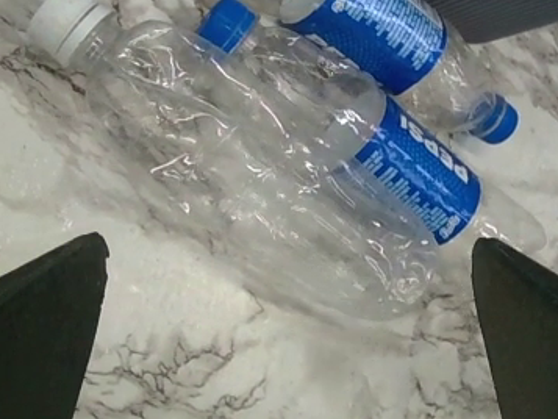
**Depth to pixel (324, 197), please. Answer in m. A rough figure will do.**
Around 0.31 m.

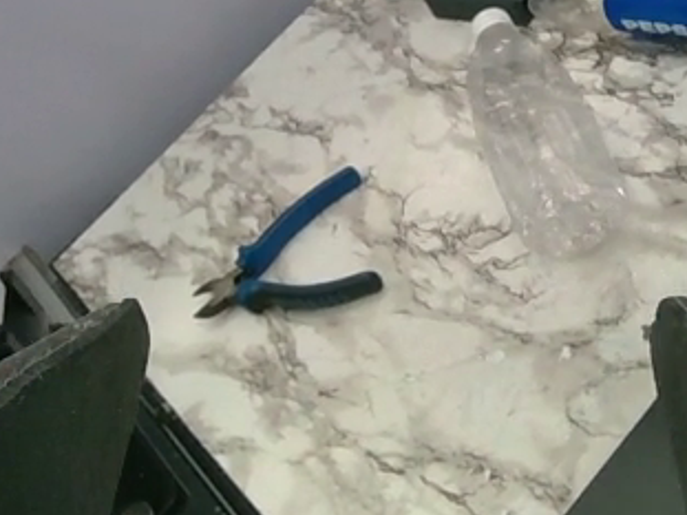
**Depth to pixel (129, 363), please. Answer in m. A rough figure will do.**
Around 0.15 m.

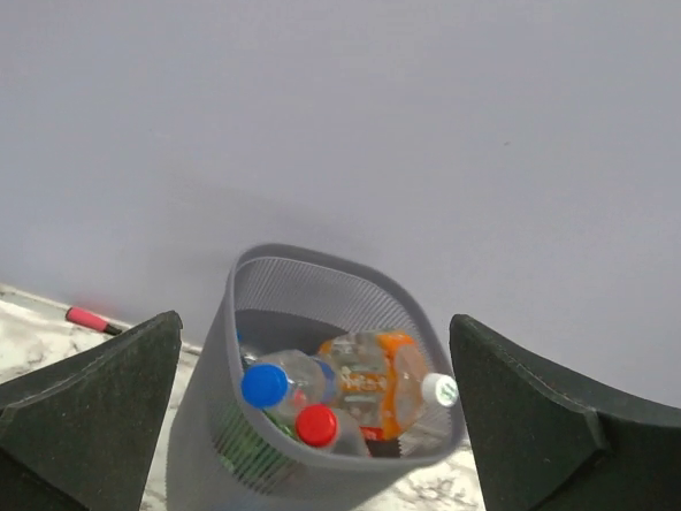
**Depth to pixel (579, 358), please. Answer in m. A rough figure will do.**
Around 0.74 m.

